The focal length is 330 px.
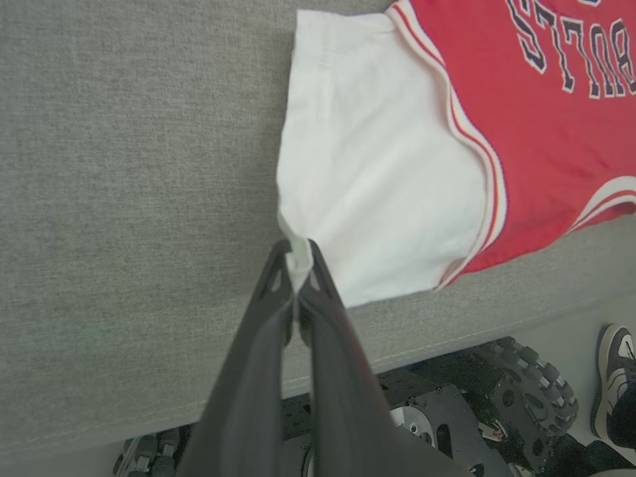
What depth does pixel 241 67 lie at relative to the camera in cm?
13.6

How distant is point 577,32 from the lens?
0.778 ft

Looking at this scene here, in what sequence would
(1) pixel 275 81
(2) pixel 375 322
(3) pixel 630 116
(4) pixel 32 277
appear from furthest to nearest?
1. (3) pixel 630 116
2. (2) pixel 375 322
3. (1) pixel 275 81
4. (4) pixel 32 277

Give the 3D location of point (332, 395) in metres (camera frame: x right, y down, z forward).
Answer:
(0.003, 0.030, 0.063)

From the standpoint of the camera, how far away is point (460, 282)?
203 mm

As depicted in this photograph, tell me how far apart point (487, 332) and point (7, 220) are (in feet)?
0.841

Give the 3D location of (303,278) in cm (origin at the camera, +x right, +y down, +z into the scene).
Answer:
(-0.4, 1.1, 8.6)

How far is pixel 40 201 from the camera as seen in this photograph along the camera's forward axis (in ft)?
0.352

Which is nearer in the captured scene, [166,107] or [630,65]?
[166,107]

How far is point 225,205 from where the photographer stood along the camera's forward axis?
0.137 metres

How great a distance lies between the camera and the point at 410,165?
153mm

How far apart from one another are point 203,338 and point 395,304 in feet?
0.337

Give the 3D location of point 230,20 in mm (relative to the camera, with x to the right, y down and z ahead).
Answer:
(-38, -96, 133)

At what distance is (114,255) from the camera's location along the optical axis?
0.120 meters

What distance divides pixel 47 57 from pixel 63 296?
0.091 meters

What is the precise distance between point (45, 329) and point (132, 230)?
0.050 metres

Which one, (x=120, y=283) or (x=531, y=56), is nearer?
(x=120, y=283)

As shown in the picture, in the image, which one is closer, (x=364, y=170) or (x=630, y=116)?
(x=364, y=170)

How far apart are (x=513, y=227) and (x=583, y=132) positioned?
10.0 centimetres

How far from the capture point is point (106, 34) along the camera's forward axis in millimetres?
113

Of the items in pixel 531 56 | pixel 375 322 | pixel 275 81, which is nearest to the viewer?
pixel 275 81

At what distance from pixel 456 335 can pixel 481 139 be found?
11.4cm

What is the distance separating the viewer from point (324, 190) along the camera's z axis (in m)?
0.135
